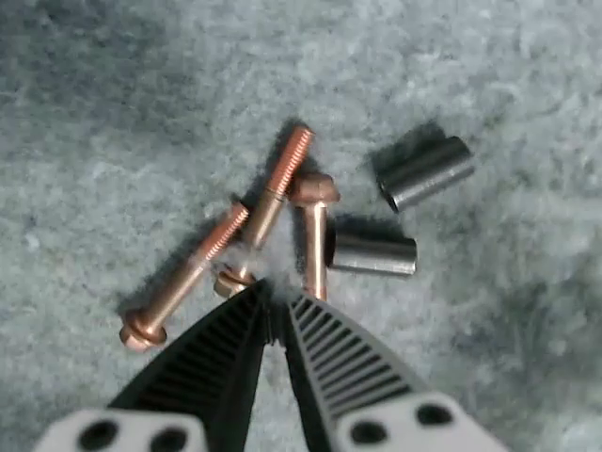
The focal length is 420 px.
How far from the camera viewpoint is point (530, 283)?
0.186m

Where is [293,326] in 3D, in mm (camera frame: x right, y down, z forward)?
(-2, 26, 110)

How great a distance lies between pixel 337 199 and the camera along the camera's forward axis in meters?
0.166

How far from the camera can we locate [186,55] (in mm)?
157

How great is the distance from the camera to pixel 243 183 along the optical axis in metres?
0.169

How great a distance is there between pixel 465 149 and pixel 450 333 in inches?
3.27

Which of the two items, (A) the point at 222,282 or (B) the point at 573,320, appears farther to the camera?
(B) the point at 573,320

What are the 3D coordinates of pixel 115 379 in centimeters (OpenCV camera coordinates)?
(-8.3, 6.8, 18.9)

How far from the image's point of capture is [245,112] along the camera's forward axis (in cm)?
16.3

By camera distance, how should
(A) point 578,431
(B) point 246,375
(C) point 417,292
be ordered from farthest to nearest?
(A) point 578,431, (C) point 417,292, (B) point 246,375

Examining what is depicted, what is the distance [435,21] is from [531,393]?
17.0 centimetres

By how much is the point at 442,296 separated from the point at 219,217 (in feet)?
0.334

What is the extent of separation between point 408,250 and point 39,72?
6.08 inches

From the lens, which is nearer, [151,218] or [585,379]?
[151,218]

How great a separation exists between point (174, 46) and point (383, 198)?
0.323 feet

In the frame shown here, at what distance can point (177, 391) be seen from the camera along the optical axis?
84 millimetres

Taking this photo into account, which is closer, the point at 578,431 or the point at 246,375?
the point at 246,375

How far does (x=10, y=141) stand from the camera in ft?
0.529

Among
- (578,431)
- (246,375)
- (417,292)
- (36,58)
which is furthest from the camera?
(578,431)

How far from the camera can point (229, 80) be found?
0.523ft

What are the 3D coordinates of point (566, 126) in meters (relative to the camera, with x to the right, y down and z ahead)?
(0.106, -0.039, 0.170)

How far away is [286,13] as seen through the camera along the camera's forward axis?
0.155 m

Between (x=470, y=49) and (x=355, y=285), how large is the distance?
103 mm
